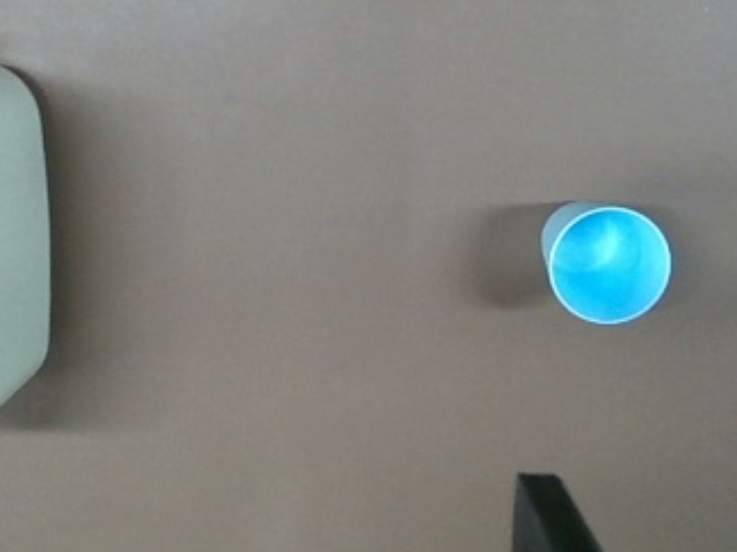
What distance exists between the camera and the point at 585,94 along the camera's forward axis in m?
0.636

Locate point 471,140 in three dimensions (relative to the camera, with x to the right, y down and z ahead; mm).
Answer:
(74, -100, 646)

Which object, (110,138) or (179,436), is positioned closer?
(110,138)

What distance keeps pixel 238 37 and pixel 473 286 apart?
0.832ft

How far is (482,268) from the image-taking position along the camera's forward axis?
2.197 ft

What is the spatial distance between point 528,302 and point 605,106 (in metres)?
0.155

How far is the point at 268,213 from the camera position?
2.167ft

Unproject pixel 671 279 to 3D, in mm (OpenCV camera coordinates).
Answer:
(223, 1, 670)

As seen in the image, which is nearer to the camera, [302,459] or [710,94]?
[710,94]

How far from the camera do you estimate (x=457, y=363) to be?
68.9 cm

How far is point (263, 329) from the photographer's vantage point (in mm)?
684

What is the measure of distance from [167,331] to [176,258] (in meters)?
0.059

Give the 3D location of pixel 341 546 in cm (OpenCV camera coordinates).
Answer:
(-2.3, 21.4, 72.8)

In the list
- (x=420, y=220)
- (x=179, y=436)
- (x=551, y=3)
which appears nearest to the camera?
(x=551, y=3)

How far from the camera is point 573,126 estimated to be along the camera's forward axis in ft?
2.107

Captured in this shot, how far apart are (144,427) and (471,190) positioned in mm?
316

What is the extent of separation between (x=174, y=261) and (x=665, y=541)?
43.8cm

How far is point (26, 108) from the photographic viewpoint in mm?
608

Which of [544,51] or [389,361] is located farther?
[389,361]

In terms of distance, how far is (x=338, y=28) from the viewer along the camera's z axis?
2.053ft

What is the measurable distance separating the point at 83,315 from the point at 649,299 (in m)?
0.415

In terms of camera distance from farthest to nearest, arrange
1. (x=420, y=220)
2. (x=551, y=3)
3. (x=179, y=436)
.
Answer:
(x=179, y=436), (x=420, y=220), (x=551, y=3)

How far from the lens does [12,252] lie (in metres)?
0.582
